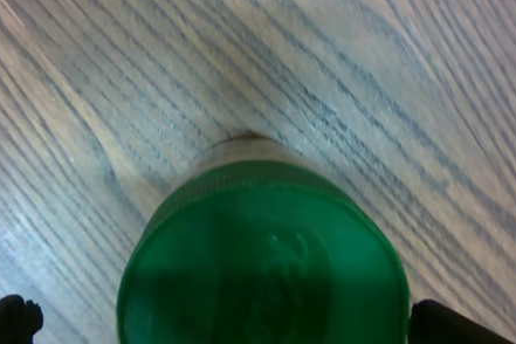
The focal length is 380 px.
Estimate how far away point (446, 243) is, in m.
0.169
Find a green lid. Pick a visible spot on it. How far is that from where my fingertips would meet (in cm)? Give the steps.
Where the fingertips would meet: at (228, 317), depth ~ 9.5 cm
Green lid: at (262, 279), depth ~ 8.2 cm
Ahead = object depth - fingertip depth = 8.2 - 9.5 = -1.3 cm
Right of the fingertips ~ 0.7 cm
Down from the fingertips ~ -1.3 cm
Straight-line distance = sqrt(ahead**2 + right**2 + down**2) = sqrt((-1.3)**2 + 0.7**2 + (-1.3)**2) = 2.0 cm
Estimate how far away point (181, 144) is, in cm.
16.1
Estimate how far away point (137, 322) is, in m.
0.083
